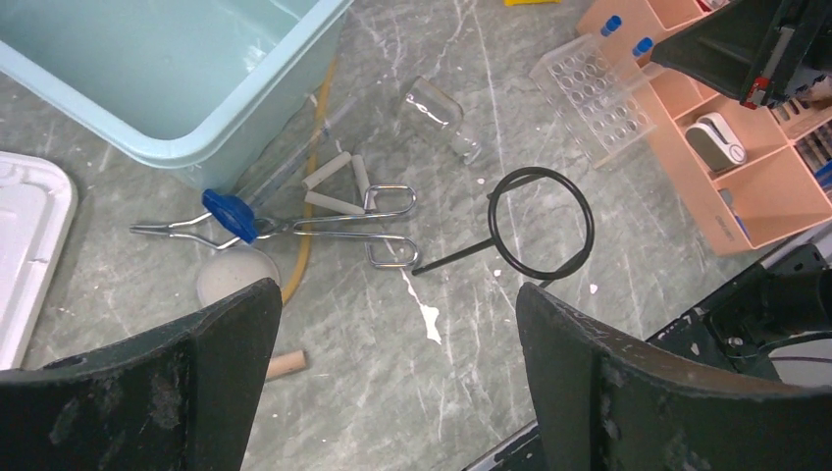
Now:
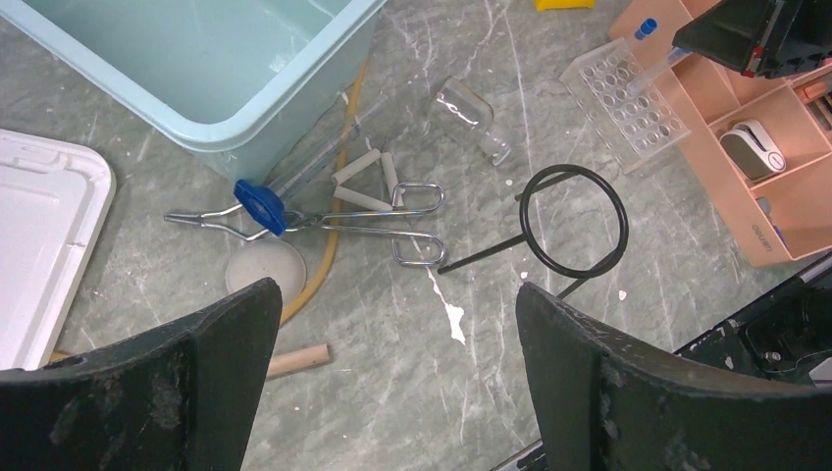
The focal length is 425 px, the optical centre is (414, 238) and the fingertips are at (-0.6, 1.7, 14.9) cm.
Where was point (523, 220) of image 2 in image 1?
[492, 224]
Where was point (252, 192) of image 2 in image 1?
[220, 202]
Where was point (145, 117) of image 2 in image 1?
[102, 134]
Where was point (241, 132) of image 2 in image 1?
[204, 147]
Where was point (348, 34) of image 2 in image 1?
[313, 39]
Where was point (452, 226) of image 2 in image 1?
[425, 226]
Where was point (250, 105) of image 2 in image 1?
[213, 117]
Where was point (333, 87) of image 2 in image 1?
[300, 90]
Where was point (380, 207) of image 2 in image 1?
[352, 211]
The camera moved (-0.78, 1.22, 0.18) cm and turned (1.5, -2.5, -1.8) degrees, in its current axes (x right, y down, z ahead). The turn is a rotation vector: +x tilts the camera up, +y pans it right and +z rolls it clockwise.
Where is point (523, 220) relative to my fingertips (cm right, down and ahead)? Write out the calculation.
In image 1: (492, 224)
Lens distortion: small
Without the rotation = (492, 224) rotated by (-1.5, 2.5, 1.8) degrees = (512, 238)
Shift in y = 238 − 220 = 18 px
Pixels from centre = 238 − 238 = 0 px
Depth = (focal length × move down − pixels from centre × move ahead) ÷ shift = (425 × 1.22 − 0 × 0.18) ÷ 18 = (518.5 − 0) ÷ 18 = 518.5 ÷ 18 = 28.8 cm
Right of the camera = (x − centre x) × depth ÷ focal length = (523 − 414) × 28.8 ÷ 425 = 7.4 cm
Down from the camera = (y − centre y) × depth ÷ focal length = (220 − 238) × 28.8 ÷ 425 = -1.2 cm
From the fingertips = (right, down, depth) − fingertips = (7.4, -1.2, 28.8) − (-0.6, 1.7, 14.9) = (8.0, -2.9, 13.9) cm
Between the fingers? no
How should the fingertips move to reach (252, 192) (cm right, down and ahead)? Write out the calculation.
In image 1: (220, 202)
Lens distortion: small
Without the rotation = (220, 202) rotated by (-1.5, 2.5, 1.8) degrees = (243, 208)
Shift in y = 208 − 192 = 16 px
Pixels from centre = 208 − 238 = -30 px
Depth = (focal length × move down − pixels from centre × move ahead) ÷ shift = (425 × 1.22 − (-30) × 0.18) ÷ 16 = (518.5 − (-5.4)) ÷ 16 = 523.9 ÷ 16 = 32.7 cm
Right of the camera = (x − centre x) × depth ÷ focal length = (252 − 414) × 32.7 ÷ 425 = -12.5 cm
Down from the camera = (y − centre y) × depth ÷ focal length = (192 − 238) × 32.7 ÷ 425 = -3.5 cm
From the fingertips = (right, down, depth) − fingertips = (-12.5, -3.5, 32.7) − (-0.6, 1.7, 14.9) = (-11.9, -5.2, 17.8) cm
Between the fingers? no
